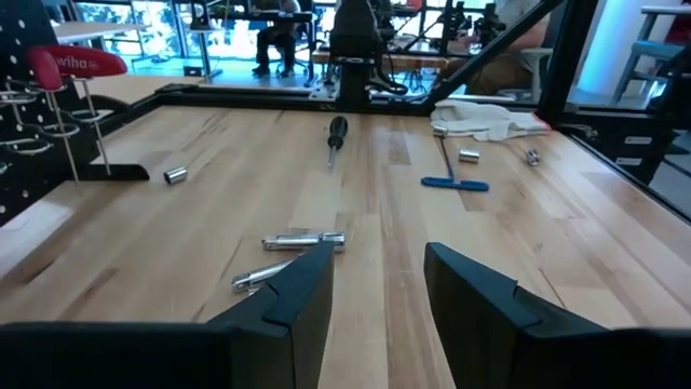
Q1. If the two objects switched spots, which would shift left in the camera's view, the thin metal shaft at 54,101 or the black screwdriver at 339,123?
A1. The black screwdriver

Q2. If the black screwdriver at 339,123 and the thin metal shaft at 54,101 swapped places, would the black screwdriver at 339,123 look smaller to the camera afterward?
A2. No

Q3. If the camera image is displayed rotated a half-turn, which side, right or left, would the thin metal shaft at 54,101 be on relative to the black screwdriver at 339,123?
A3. Right

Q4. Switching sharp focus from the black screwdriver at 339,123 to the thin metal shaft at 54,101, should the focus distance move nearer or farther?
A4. Nearer

